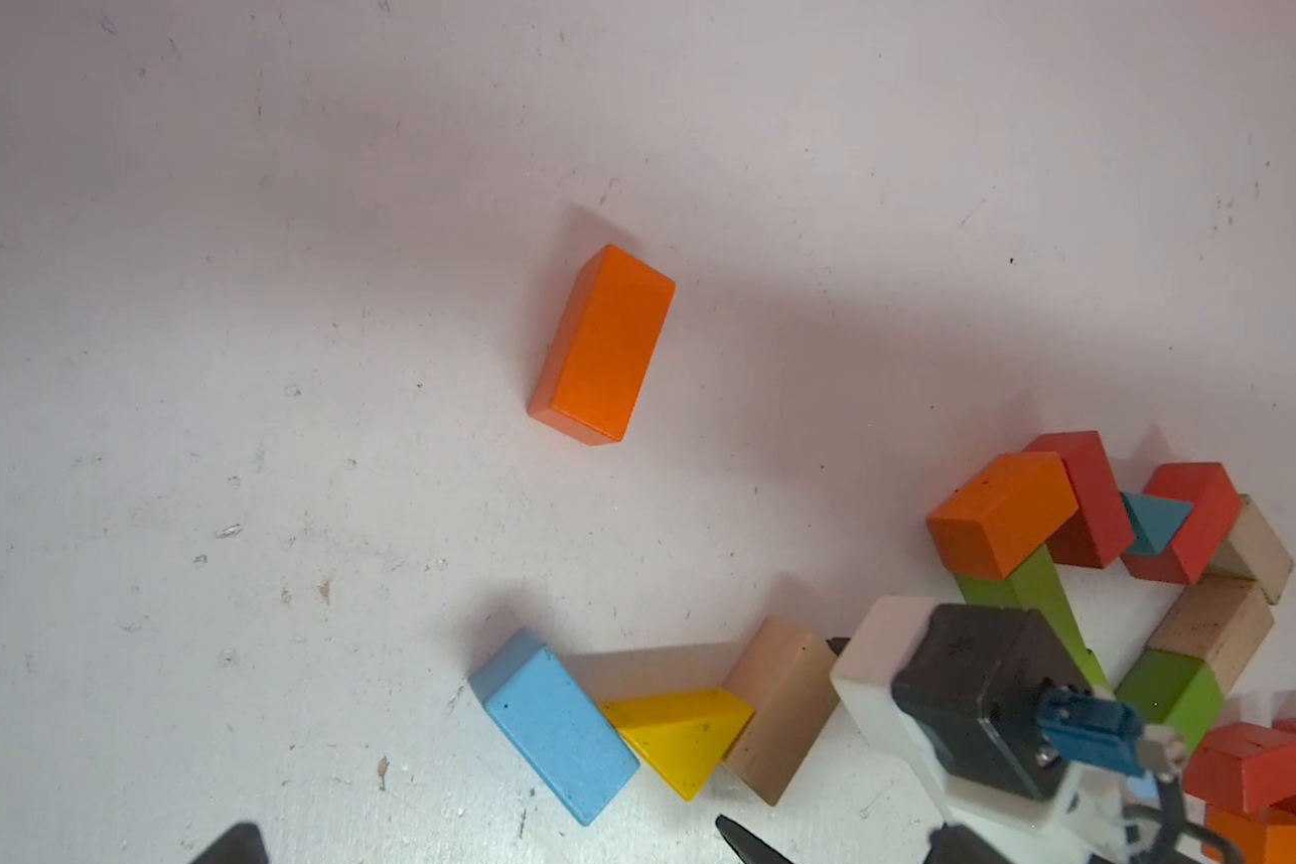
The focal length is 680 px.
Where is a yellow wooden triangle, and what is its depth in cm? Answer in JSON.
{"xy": [683, 728], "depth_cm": 24.7}
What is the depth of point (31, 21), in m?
0.204
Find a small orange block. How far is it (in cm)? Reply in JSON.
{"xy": [1274, 837], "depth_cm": 38.0}
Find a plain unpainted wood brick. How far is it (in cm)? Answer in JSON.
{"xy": [1213, 627], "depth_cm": 36.8}
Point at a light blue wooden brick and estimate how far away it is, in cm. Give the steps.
Location: (529, 690)
Edge pixels: (496, 654), (613, 796)
Apparent size = √((613 - 496)² + (796 - 654)²) = 184 px
True size ≈ 6.2 cm
Distance = focal length × true size / apparent size = 680 × 6.2 / 184 = 22.9 cm
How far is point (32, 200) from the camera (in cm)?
20.4
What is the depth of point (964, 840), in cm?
8.7
